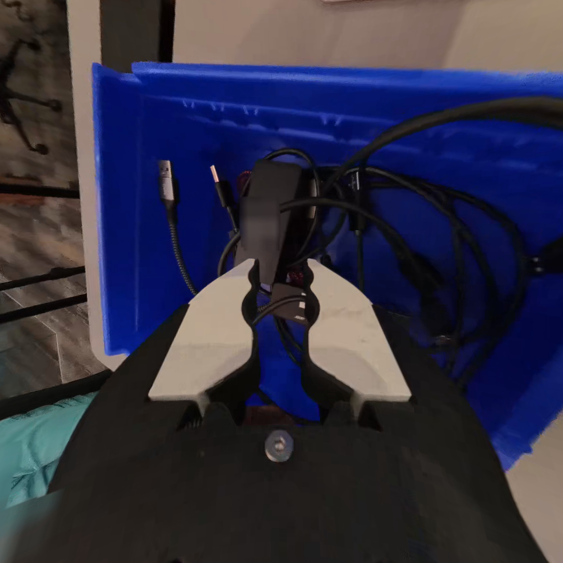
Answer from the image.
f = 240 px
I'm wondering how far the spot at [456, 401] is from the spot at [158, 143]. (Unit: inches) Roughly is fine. 9 inches
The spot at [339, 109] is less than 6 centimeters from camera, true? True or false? false
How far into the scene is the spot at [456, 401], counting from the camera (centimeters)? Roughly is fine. 6 centimeters
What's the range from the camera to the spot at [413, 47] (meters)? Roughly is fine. 0.15 meters
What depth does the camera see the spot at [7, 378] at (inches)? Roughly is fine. 128 inches
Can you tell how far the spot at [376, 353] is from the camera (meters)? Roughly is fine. 0.07 meters
